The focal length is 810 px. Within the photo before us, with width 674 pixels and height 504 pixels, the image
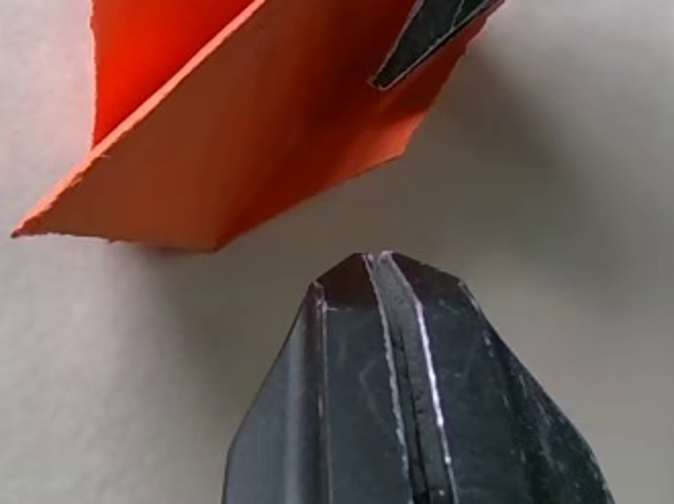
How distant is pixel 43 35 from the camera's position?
0.534 ft

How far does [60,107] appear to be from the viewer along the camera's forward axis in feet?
0.510

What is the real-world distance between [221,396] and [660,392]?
8.9 centimetres

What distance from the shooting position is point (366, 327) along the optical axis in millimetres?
74

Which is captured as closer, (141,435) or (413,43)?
(141,435)

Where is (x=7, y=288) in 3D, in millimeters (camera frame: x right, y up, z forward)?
(-56, -6, 135)

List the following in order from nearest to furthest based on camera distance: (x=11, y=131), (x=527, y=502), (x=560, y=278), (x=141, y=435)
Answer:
(x=527, y=502) < (x=141, y=435) < (x=11, y=131) < (x=560, y=278)

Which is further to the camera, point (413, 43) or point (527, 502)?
point (413, 43)

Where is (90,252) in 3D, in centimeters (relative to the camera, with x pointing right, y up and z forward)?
(-4.4, 0.0, 14.3)

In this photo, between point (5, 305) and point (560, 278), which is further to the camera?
point (560, 278)

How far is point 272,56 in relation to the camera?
0.137 m

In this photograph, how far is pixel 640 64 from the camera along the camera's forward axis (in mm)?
222

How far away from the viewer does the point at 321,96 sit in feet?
0.539

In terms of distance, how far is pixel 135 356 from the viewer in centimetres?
13.6

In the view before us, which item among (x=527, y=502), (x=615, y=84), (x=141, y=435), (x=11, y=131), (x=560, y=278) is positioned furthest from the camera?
(x=615, y=84)

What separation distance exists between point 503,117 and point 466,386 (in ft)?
0.447

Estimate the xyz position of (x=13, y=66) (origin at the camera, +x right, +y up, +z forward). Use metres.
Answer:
(-0.065, 0.037, 0.157)

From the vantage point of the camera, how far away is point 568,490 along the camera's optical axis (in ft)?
0.209

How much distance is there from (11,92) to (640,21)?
0.576 ft

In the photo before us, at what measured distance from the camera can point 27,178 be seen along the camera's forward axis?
146mm

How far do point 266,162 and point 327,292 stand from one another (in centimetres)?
7.9

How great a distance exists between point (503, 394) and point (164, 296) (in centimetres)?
8.6
